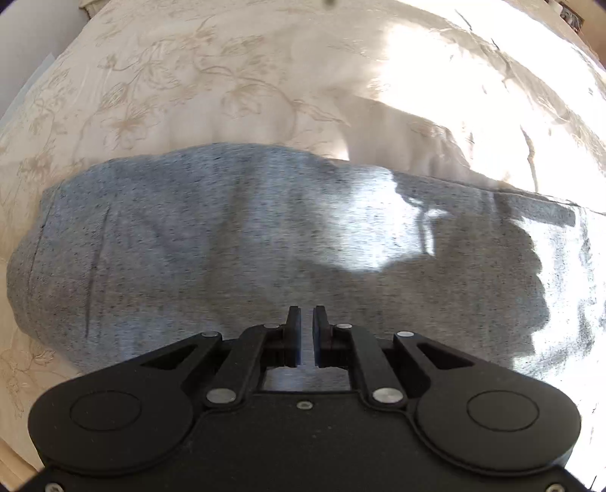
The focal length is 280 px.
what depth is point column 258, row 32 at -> about 30.3 centimeters
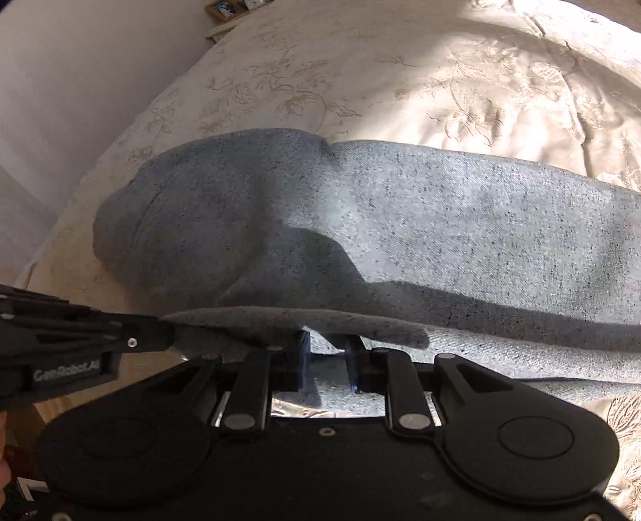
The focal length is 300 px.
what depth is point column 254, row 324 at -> about 15.0 centimeters
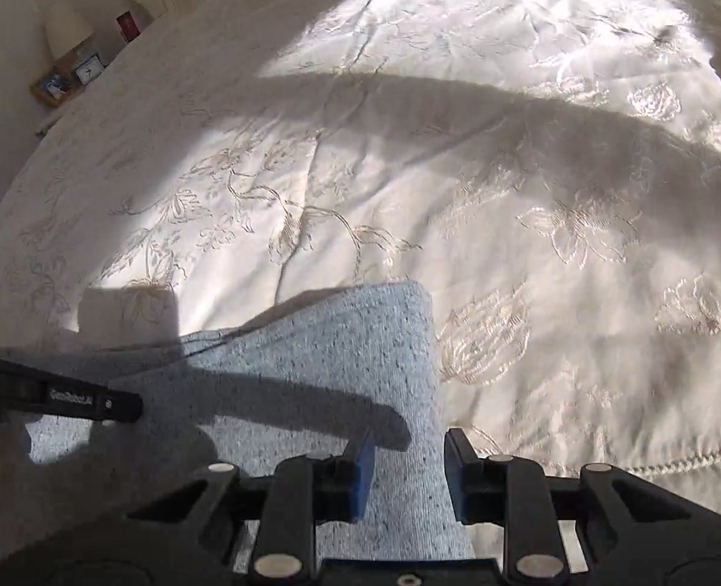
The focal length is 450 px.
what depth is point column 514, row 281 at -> about 26.4 centimeters
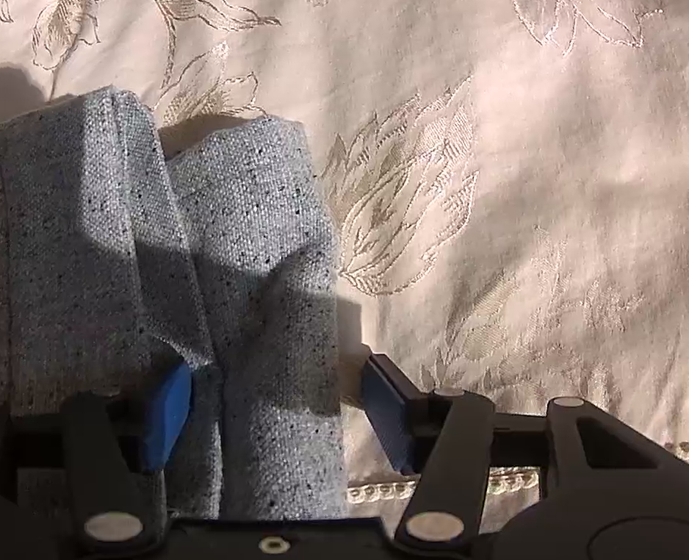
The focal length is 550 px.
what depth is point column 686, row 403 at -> about 13.4 centimeters
